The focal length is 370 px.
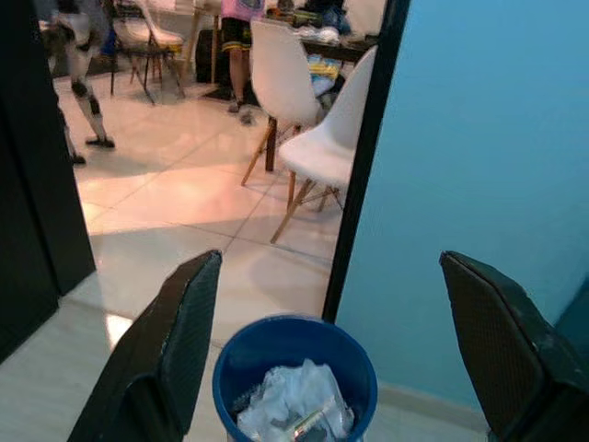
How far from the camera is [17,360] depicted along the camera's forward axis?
911 mm

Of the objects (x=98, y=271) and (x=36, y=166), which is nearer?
(x=36, y=166)

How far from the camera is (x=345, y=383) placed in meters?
0.782

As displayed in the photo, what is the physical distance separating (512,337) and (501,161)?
1.969ft

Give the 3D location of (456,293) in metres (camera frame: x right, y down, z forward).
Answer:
(0.044, 0.021, 0.102)

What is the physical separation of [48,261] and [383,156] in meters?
0.898

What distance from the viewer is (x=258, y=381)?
829mm

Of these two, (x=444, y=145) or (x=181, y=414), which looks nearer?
(x=181, y=414)

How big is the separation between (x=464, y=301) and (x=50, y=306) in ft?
3.876

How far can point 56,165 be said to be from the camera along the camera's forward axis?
0.959 meters

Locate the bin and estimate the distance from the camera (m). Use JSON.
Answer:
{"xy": [294, 364], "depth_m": 0.851}

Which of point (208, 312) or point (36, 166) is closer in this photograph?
point (208, 312)

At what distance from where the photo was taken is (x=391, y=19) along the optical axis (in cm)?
53.7

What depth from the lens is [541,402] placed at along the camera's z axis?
0.221 ft

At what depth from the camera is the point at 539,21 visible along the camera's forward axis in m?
0.488

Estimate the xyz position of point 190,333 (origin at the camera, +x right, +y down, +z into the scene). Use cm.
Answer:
(-2.3, 2.6, 8.3)

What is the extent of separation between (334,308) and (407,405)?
331 mm

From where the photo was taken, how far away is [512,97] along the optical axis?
1.780 feet
